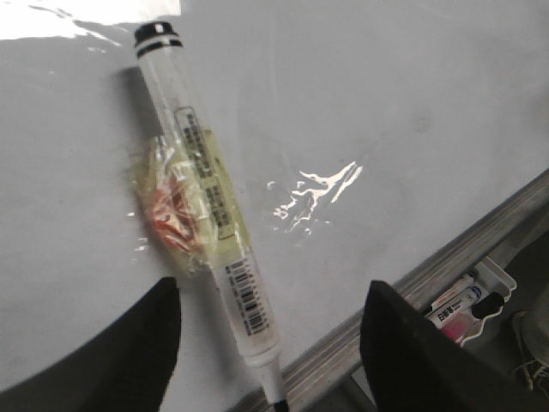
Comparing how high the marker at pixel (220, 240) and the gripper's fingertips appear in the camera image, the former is higher.
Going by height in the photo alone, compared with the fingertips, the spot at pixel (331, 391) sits lower.
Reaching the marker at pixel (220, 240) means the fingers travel 0.017 m left, 0.007 m up and 0.028 m forward.
